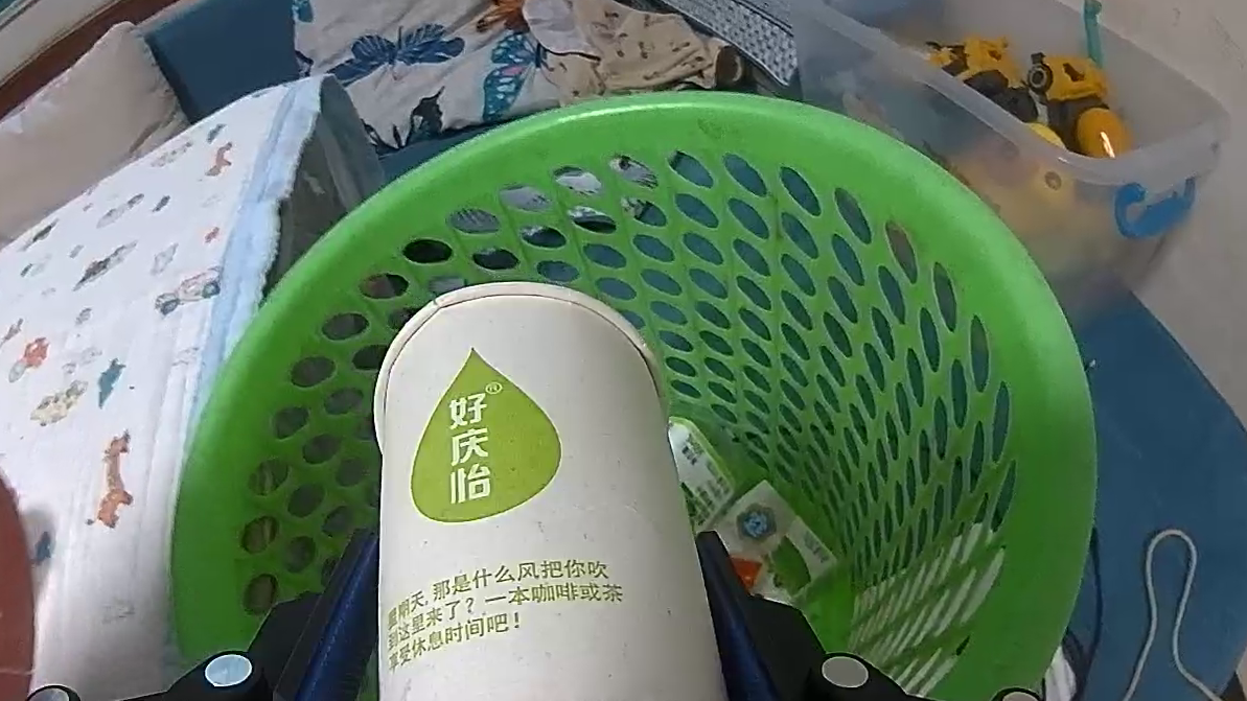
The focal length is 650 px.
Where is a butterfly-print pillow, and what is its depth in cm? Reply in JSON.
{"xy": [410, 5], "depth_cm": 96.1}
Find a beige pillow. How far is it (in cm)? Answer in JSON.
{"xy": [113, 104], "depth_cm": 94.1}
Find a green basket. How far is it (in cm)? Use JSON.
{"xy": [833, 307], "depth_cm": 23.5}
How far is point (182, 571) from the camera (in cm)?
17.2
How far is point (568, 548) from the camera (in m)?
0.08
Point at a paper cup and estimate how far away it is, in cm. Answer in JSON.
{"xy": [549, 666], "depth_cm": 7.1}
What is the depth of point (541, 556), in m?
0.08
